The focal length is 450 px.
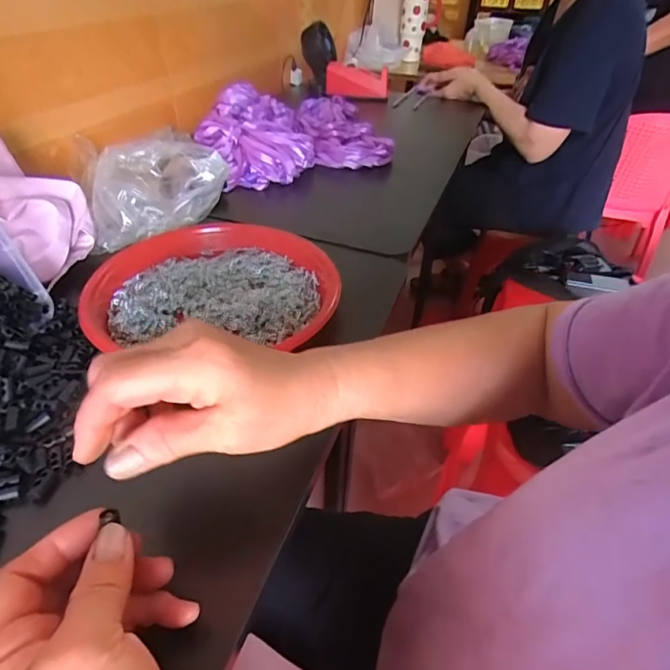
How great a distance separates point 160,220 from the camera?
20.14 inches

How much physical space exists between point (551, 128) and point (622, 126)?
234mm

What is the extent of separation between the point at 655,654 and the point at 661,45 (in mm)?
2268

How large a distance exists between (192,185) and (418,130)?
75.1cm

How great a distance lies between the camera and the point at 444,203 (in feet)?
4.120

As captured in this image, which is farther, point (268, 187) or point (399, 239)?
point (399, 239)

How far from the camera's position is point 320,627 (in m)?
0.458

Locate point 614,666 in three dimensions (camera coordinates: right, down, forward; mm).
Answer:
(106, 126, 170)

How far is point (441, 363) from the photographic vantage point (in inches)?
12.39

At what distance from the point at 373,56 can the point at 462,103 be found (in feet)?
1.894

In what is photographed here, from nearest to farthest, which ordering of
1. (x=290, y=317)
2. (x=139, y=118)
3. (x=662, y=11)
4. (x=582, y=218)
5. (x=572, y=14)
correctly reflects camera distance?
(x=290, y=317)
(x=139, y=118)
(x=572, y=14)
(x=582, y=218)
(x=662, y=11)

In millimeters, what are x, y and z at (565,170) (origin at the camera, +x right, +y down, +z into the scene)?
(569, -406, 1107)

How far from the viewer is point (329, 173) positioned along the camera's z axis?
75.2 centimetres

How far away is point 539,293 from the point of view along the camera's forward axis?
37.49 inches

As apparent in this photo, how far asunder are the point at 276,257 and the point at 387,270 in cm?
14.4

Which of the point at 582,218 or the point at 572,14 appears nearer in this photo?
the point at 572,14

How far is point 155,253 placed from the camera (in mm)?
510

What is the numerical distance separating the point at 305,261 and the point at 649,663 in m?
0.422

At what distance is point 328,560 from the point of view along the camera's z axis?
1.586 feet

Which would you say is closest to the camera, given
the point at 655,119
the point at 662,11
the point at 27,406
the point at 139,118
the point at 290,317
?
the point at 27,406

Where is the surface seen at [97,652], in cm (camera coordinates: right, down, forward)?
(-8.9, 11.9, 16.8)

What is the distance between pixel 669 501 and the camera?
0.599 feet
